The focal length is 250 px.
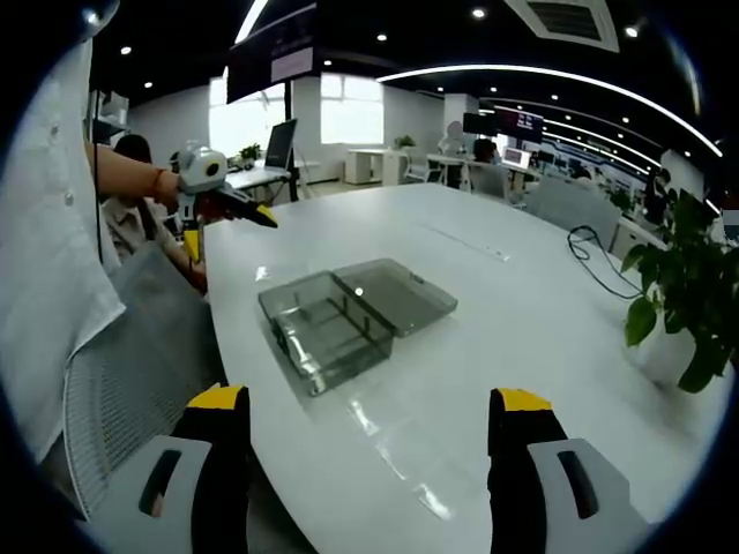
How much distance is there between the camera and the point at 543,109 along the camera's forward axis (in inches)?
143.05

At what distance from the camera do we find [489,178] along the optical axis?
5.763 ft

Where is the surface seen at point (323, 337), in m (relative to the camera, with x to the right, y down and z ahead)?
(-0.061, 0.073, 0.313)

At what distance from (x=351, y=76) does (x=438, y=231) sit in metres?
5.76

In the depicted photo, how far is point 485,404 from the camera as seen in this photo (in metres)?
0.22

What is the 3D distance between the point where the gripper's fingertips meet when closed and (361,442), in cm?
11.5

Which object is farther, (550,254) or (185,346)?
(550,254)

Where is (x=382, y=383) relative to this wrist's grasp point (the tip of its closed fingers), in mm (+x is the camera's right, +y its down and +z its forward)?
(10, 51, 130)

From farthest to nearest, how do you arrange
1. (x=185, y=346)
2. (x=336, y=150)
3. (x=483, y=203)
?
(x=336, y=150)
(x=483, y=203)
(x=185, y=346)

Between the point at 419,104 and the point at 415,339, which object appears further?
the point at 419,104

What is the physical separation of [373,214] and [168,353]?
682mm

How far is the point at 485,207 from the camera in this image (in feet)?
3.06

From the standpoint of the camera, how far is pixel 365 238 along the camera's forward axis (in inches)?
23.25

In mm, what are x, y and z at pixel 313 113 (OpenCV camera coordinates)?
(-1213, -3584, 4202)

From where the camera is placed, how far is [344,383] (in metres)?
0.25

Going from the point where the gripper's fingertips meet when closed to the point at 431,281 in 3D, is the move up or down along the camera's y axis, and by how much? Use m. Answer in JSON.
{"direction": "up", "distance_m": 0.064}

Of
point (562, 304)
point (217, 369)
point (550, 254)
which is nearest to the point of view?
point (217, 369)

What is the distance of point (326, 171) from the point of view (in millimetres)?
4942

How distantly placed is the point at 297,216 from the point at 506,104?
256.47 inches

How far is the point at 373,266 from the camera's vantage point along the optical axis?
417 mm

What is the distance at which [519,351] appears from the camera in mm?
285

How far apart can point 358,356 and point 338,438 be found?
8.7 centimetres

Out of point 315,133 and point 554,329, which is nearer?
point 554,329

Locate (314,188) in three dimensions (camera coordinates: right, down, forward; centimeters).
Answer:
(-112.7, -188.6, 459.3)

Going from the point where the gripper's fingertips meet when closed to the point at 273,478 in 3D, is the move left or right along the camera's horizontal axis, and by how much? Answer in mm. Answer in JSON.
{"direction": "left", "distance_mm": 92}

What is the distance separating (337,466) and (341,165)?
5.66 meters

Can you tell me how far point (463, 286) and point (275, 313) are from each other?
320 millimetres
